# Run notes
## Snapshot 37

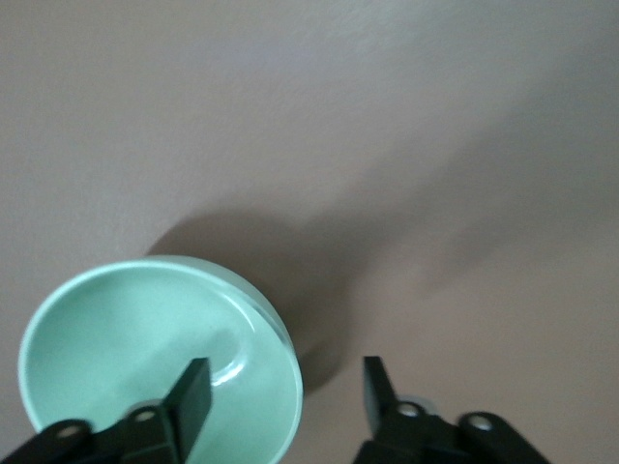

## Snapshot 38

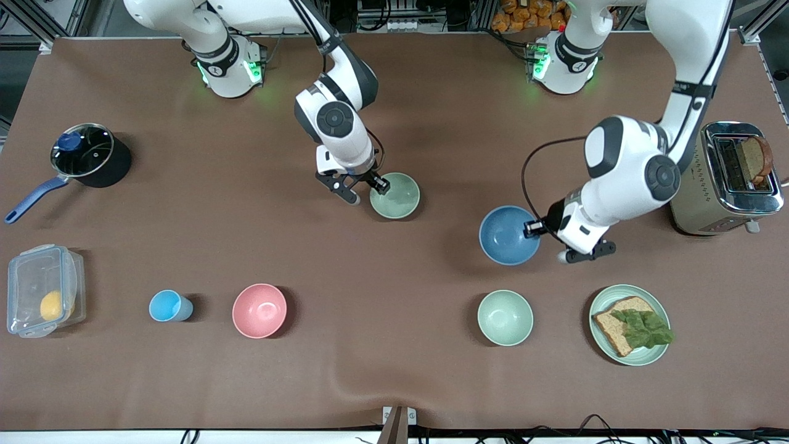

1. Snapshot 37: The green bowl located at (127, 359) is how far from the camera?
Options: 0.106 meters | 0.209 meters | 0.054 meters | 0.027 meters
0.209 meters
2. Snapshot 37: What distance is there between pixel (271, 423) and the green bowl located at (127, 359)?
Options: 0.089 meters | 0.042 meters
0.089 meters
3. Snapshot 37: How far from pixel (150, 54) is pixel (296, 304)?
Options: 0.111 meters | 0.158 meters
0.158 meters
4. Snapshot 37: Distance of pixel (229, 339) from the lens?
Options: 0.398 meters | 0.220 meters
0.220 meters
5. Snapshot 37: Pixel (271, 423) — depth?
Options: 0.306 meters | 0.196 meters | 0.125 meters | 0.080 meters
0.196 meters
